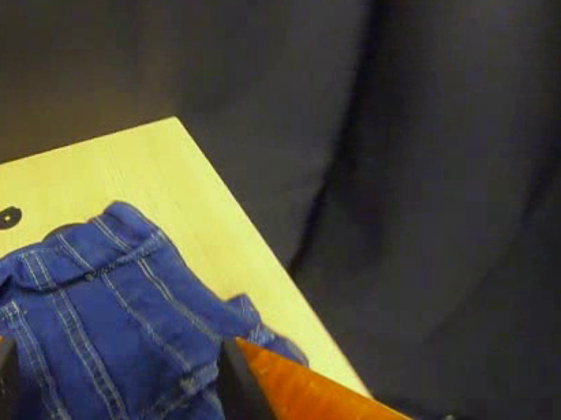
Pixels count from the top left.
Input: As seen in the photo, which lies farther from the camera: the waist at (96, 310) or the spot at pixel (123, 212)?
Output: spot at pixel (123, 212)
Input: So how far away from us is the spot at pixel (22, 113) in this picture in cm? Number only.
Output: 33.0
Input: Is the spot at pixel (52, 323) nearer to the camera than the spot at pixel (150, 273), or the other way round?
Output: spot at pixel (52, 323)
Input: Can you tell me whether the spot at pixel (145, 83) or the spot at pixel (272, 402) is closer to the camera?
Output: spot at pixel (272, 402)
